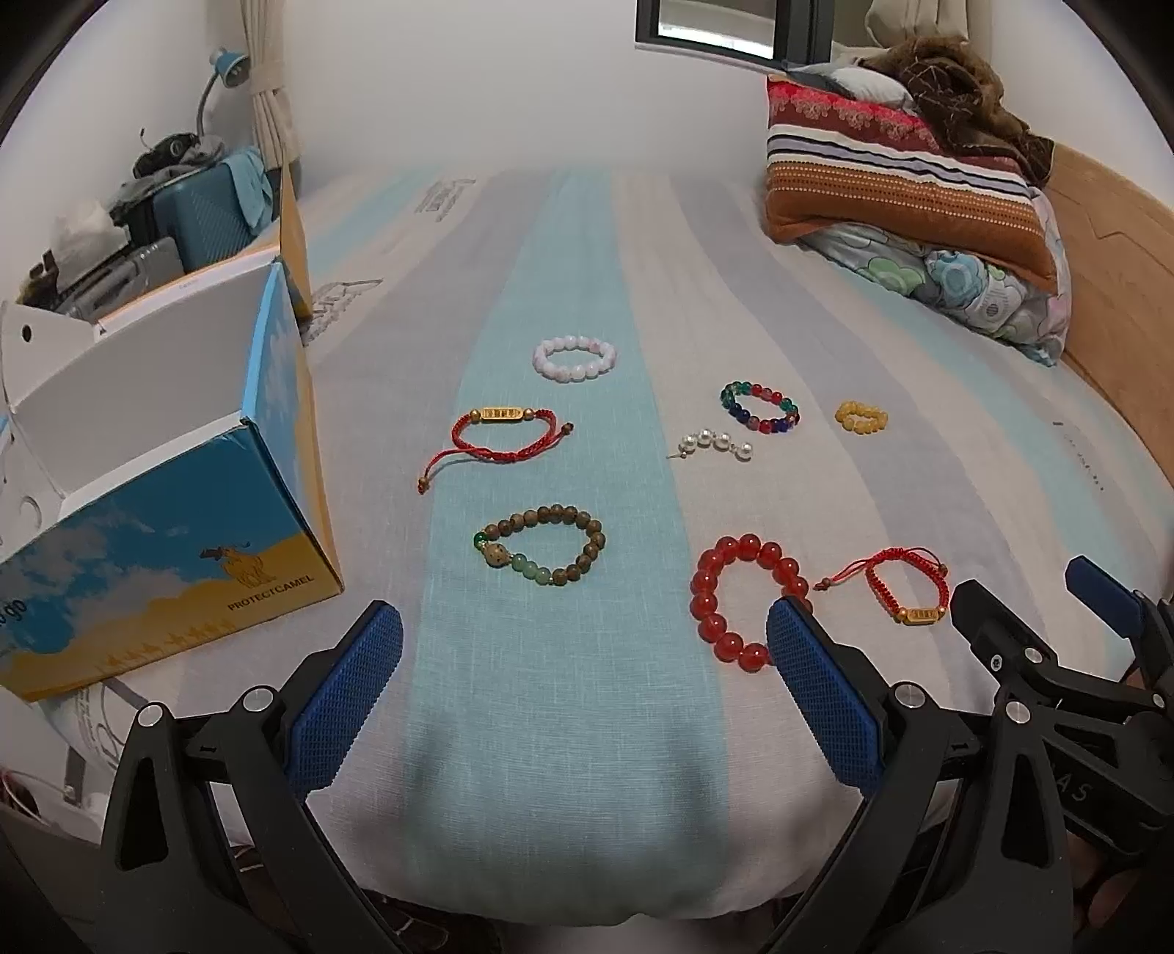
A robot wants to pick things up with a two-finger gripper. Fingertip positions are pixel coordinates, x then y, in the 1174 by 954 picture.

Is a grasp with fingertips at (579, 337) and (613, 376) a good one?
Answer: Yes

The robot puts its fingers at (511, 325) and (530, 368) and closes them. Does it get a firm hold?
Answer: No

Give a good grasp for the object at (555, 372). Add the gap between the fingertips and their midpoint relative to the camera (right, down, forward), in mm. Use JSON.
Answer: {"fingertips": [[522, 368], [619, 351]], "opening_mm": 90, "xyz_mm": [-9, -105, 374]}

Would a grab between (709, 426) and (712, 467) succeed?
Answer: Yes

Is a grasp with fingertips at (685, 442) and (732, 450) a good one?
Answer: No

